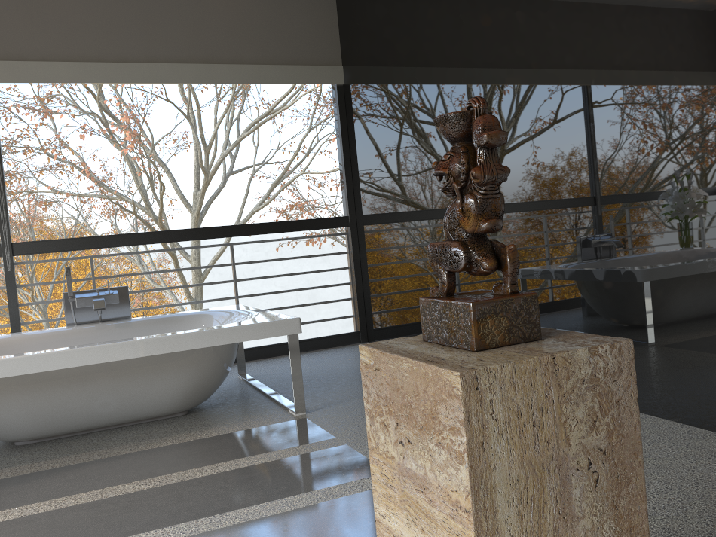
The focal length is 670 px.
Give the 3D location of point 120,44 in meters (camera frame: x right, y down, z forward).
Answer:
(-1.74, -1.64, 4.89)

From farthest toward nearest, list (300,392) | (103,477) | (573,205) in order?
(300,392) > (573,205) > (103,477)

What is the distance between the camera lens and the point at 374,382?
109cm

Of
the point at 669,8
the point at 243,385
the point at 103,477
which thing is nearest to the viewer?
the point at 669,8

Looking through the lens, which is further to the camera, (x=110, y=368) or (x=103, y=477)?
(x=110, y=368)

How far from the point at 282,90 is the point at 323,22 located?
221 cm

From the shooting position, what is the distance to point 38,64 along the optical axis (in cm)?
467

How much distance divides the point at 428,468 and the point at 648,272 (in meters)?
2.19

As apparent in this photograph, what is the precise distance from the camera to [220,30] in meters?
5.17

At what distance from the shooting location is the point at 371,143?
521 cm

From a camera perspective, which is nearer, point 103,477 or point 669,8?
point 669,8

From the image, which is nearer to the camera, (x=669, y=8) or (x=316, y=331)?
(x=669, y=8)

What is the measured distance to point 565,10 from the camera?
3.09 m

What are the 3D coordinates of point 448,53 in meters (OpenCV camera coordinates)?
(0.55, -1.31, 4.06)

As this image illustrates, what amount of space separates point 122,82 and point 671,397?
415 cm

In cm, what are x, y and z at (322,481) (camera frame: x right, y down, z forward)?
(-13, 79, 247)

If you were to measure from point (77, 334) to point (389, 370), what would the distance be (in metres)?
3.55

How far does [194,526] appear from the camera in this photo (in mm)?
2175

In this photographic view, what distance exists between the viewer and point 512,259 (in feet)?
3.31

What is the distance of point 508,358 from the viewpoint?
2.96ft

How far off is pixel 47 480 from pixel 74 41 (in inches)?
129

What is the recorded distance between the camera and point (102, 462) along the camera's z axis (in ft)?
9.78

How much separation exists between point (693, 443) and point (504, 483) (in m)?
1.97
